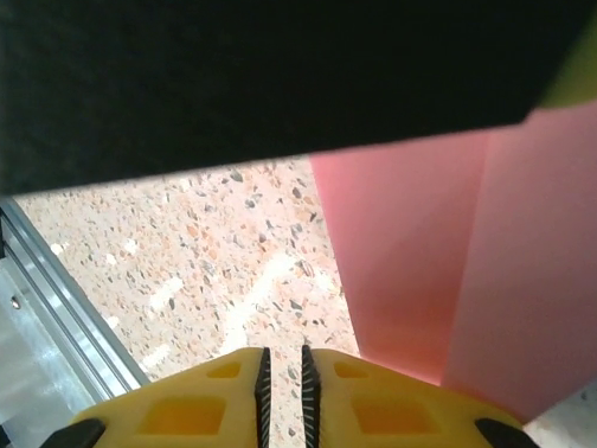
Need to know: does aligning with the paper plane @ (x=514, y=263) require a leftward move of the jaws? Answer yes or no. no
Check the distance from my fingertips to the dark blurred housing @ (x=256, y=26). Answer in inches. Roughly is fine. 3
